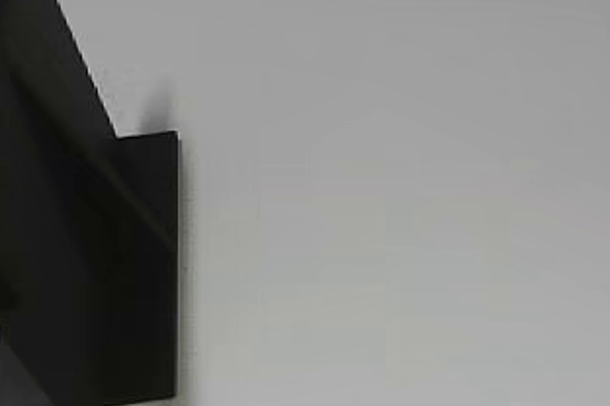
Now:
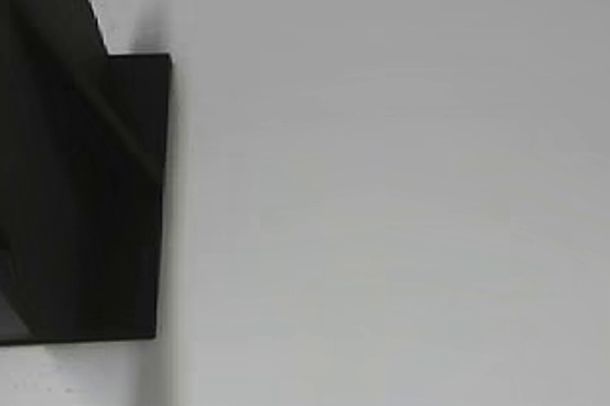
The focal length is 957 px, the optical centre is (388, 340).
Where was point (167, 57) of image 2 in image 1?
[173, 134]
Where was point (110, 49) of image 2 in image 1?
[118, 132]
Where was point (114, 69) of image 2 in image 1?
[123, 148]
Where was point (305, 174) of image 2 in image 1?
[315, 228]
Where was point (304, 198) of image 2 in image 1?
[315, 250]
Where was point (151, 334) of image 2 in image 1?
[171, 394]
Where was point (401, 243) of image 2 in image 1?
[416, 282]
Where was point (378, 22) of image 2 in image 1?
[376, 83]
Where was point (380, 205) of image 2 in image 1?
[391, 249]
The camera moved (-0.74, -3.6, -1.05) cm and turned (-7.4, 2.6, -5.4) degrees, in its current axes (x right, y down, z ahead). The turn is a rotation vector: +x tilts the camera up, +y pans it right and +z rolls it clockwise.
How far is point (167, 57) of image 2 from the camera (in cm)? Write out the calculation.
In image 1: (173, 134)
Lens distortion: small
With the camera's turn undone = (173, 134) rotated by (7.4, -2.6, 5.4) degrees = (145, -26)
Parallax in y = -26 - 57 = -83 px
Pixels from centre = -26 - 340 = -366 px
Depth = (focal length * move down - pixels from centre * move ahead) / parallax = (957 * (-3.6) - (-366) * (-1.05)) / (-83) = (-3445.2 - 384.3) / (-83) = -3829.5 / (-83) = 46.1 cm
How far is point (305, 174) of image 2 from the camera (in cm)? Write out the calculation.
In image 1: (315, 228)
Lens distortion: small
With the camera's turn undone = (315, 228) rotated by (7.4, -2.6, 5.4) degrees = (286, 91)
Parallax in y = 91 - 174 = -83 px
Pixels from centre = 91 - 340 = -249 px
Depth = (focal length * move down - pixels from centre * move ahead) / parallax = (957 * (-3.6) - (-249) * (-1.05)) / (-83) = (-3445.2 - 261.45) / (-83) = -3706.65 / (-83) = 44.7 cm
